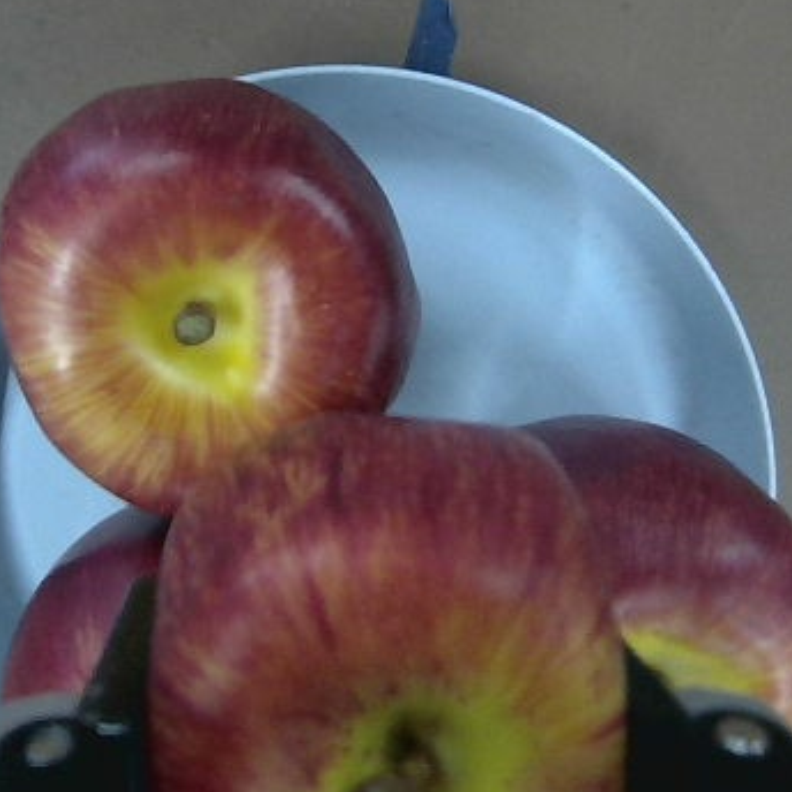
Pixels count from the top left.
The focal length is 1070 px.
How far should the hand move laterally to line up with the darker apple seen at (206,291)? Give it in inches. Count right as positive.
-0.9

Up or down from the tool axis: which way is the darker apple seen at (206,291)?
up

